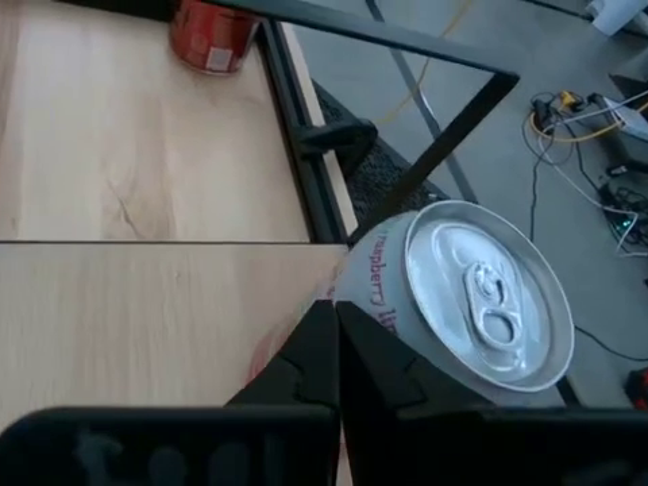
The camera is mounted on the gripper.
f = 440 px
Prompt: Is point (242, 174) less than 20 cm away from where the picture was taken?
Response: No

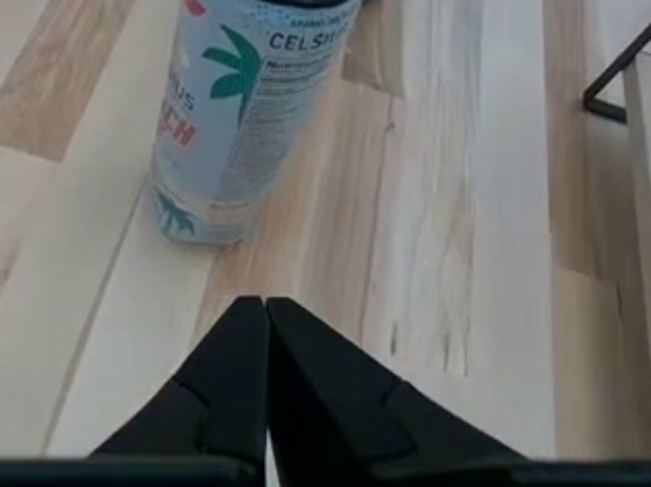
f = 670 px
Prompt: Is point (404, 232) less than 50 cm away from where the picture was taken?
Response: Yes

